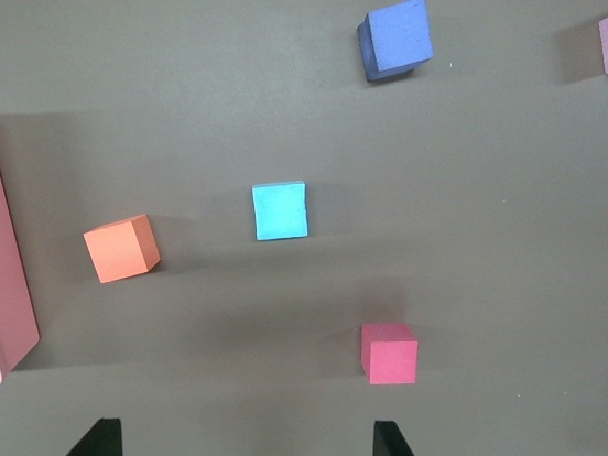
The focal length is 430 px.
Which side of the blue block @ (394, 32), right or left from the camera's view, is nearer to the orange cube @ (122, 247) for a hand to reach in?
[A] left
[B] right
A
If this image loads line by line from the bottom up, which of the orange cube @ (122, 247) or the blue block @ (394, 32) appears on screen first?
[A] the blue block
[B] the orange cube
B
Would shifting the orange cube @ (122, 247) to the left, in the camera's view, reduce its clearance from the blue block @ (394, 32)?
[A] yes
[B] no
B
